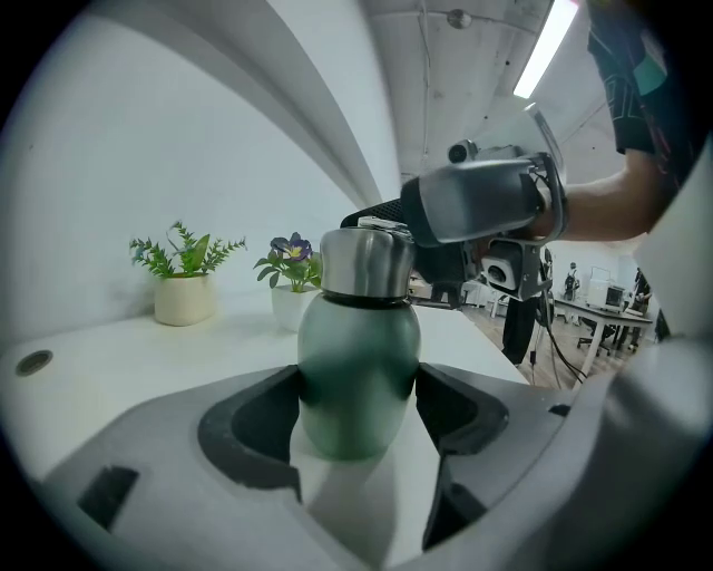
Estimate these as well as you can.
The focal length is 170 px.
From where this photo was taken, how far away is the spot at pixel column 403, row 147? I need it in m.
roughly 2.497 m
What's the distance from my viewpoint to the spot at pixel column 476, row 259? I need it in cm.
roughly 14.5 cm
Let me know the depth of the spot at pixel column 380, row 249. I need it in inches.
roughly 2.7 in
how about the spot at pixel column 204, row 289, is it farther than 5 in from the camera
yep
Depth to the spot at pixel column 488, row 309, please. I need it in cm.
roughly 354.6 cm
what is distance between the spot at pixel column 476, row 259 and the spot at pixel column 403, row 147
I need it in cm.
roughly 347.1 cm
